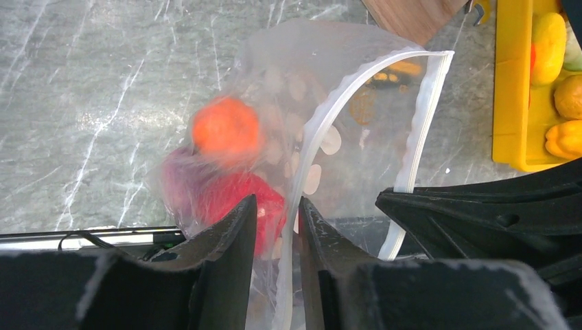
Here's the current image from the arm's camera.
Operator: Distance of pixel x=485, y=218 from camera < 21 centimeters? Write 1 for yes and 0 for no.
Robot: 1
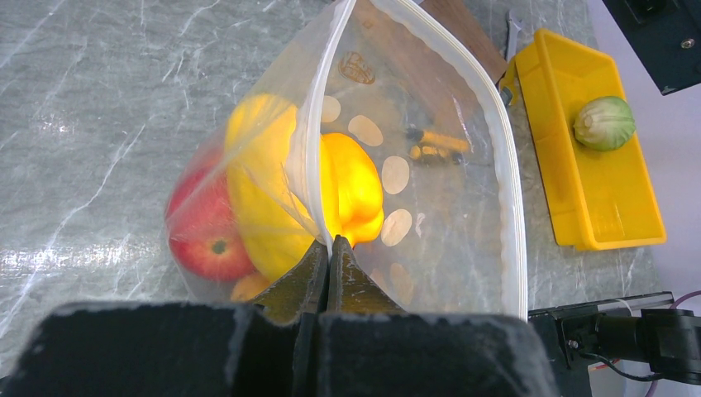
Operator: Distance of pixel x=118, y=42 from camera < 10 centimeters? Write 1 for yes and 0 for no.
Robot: 0
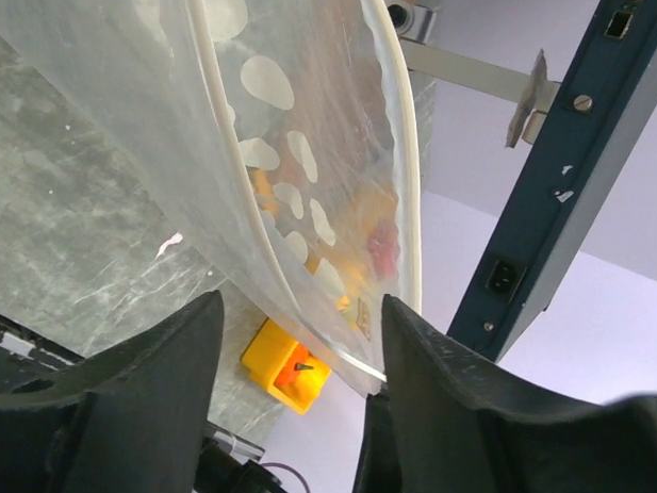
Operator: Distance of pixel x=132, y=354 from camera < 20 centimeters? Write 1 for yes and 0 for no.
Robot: 1
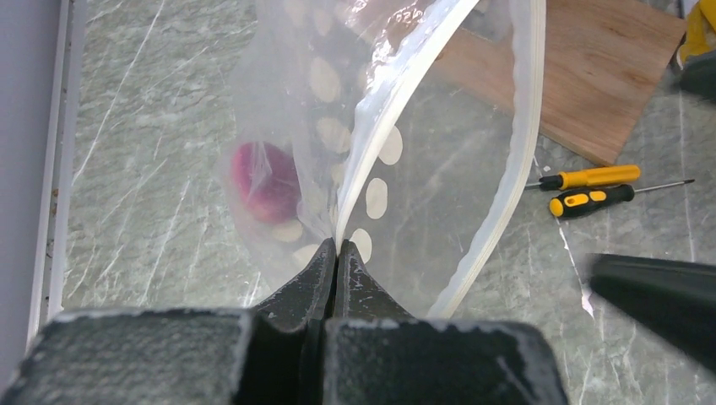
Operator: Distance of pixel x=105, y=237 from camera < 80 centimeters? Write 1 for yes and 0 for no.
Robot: 1
